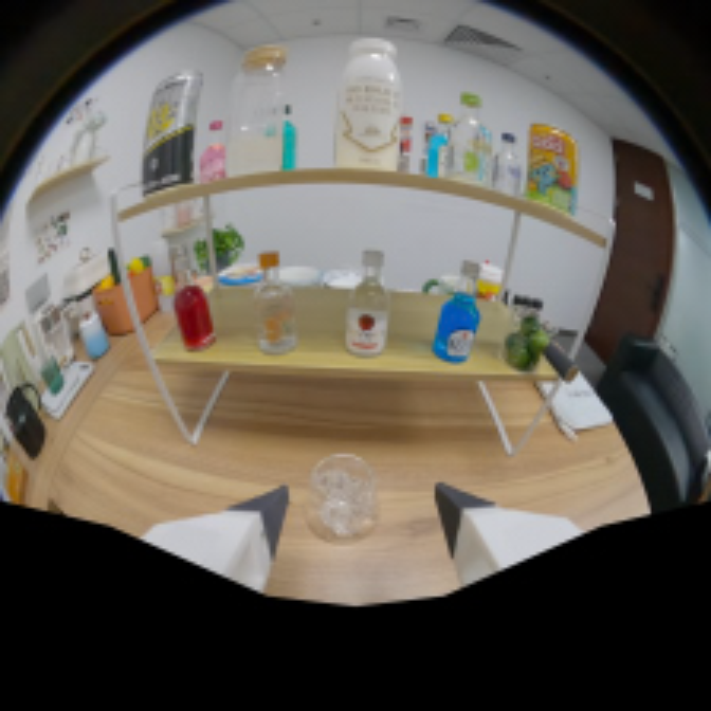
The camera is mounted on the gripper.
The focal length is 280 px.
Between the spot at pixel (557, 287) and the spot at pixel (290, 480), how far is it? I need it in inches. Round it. 108 in
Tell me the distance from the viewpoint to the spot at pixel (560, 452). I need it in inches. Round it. 14 in
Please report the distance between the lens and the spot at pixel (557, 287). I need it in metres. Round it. 2.03 m
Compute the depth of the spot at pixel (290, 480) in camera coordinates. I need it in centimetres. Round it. 32 cm
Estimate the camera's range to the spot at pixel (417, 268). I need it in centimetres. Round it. 202 cm
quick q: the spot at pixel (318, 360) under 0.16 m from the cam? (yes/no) no
